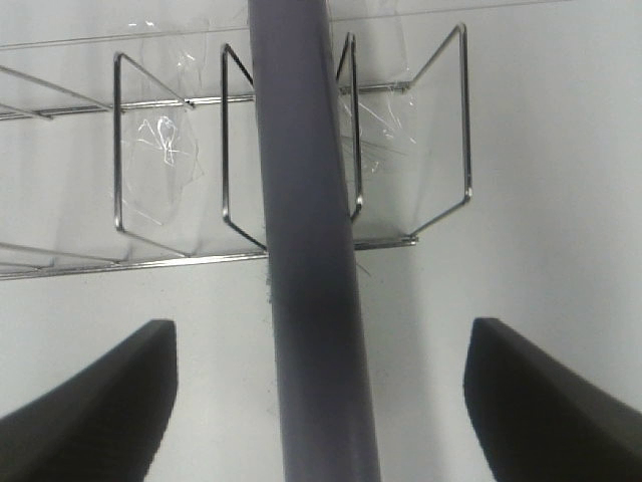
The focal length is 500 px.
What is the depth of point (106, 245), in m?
0.258
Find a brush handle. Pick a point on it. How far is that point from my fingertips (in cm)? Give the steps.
Where the fingertips would meet: at (322, 354), depth ≈ 12.0 cm
Brush handle: at (306, 251), depth ≈ 16.0 cm
Forward = object depth − fingertip depth = 16.0 − 12.0 = 4.0 cm
Right of the fingertips ≈ -0.5 cm
Down from the fingertips ≈ -2.2 cm
Total distance = √(forward² + right² + down²) = √(4.0² + (-0.5)² + (-2.2)²) = 4.6 cm
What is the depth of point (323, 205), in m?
0.161
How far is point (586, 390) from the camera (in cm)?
8.7
